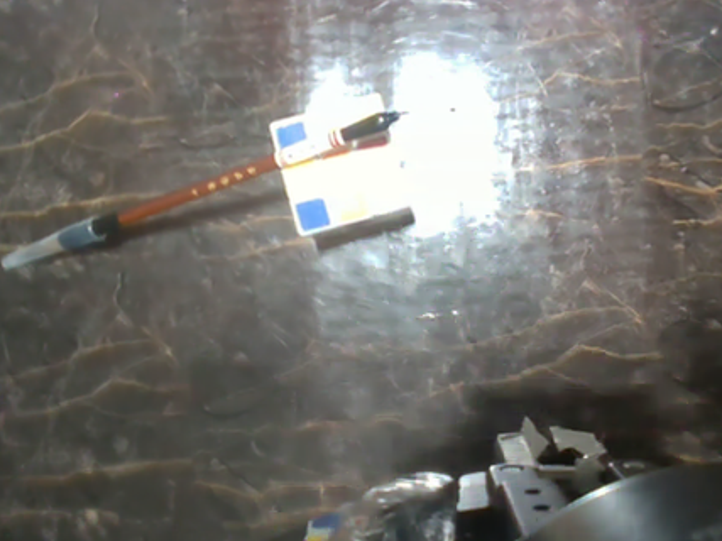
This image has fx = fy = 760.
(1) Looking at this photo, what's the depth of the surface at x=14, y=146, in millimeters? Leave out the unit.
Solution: 441
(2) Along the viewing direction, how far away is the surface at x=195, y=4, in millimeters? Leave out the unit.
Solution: 429
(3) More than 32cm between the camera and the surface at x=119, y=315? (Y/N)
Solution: Y
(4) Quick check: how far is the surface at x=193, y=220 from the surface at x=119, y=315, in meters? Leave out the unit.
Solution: 0.067
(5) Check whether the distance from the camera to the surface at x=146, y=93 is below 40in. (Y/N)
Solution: Y
